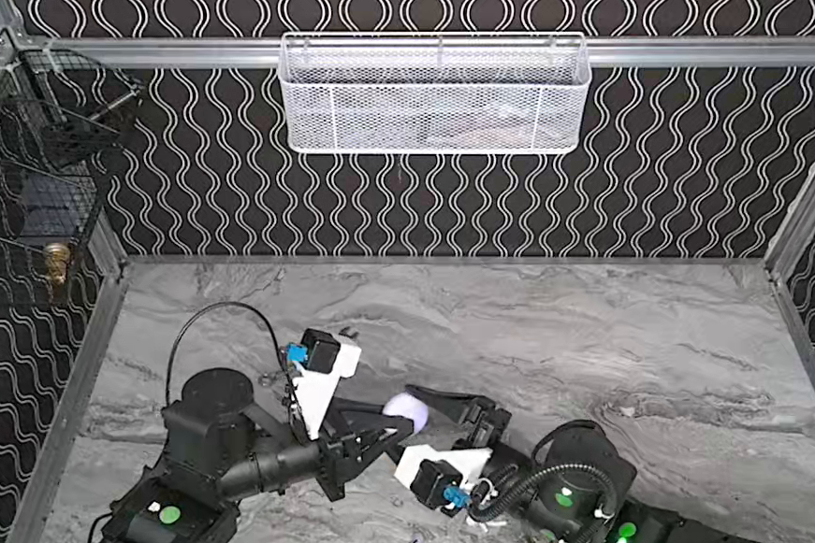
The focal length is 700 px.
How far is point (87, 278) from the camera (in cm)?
119.3
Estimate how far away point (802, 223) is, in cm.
116.8
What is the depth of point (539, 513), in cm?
61.4
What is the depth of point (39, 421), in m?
1.044
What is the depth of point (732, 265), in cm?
123.0
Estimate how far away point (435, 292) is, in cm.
119.0
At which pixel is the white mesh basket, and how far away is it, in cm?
(494, 102), 96.5 cm
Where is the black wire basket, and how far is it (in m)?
(17, 198), 0.931 m
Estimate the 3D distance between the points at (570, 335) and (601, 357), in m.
0.061
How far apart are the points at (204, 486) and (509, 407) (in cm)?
57.4
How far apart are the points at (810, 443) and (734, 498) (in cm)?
16.5
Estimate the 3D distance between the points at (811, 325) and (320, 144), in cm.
88.2
